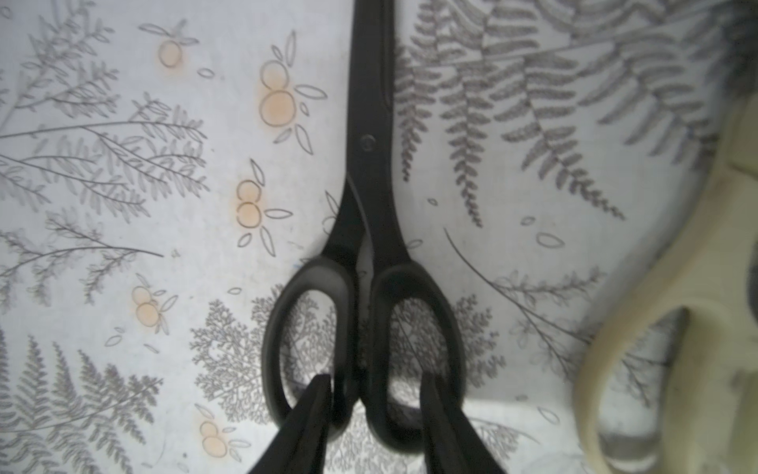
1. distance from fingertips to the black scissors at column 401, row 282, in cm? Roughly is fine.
4
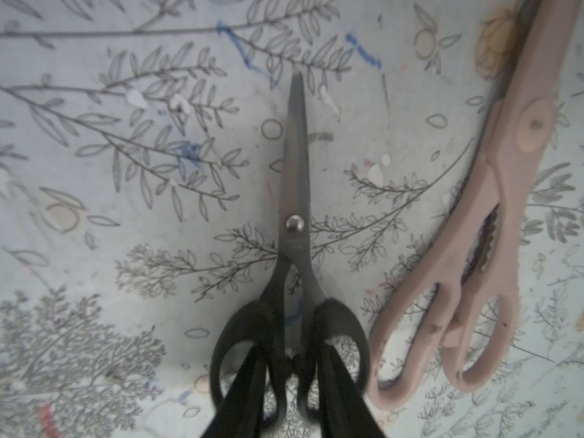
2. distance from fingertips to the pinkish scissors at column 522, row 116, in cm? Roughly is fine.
12
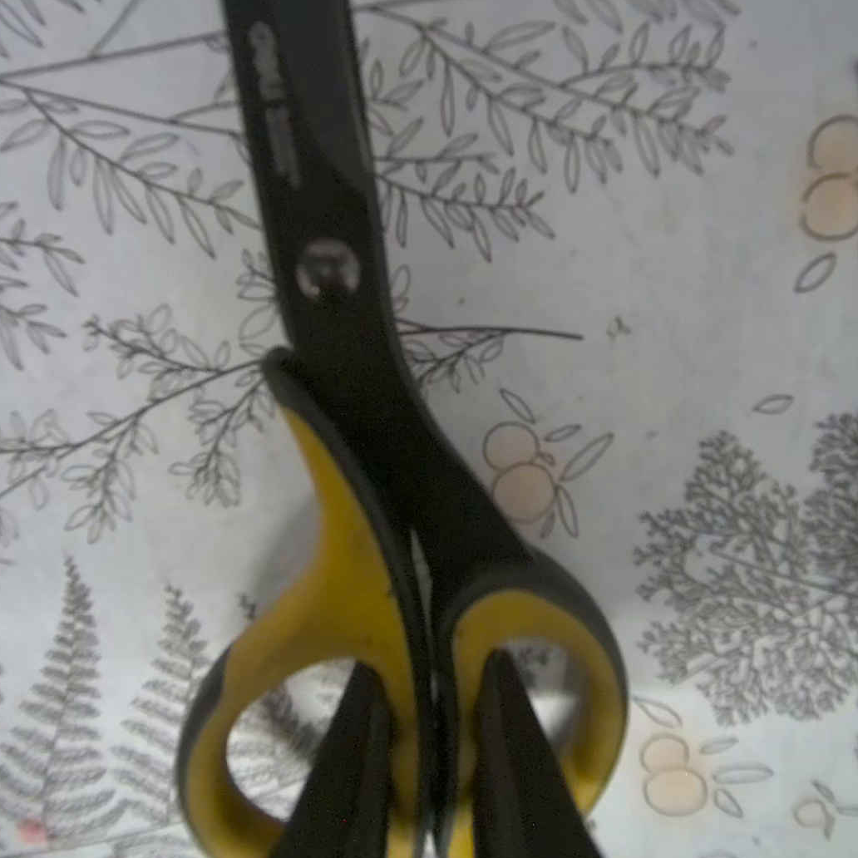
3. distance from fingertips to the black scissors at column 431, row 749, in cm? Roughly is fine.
1
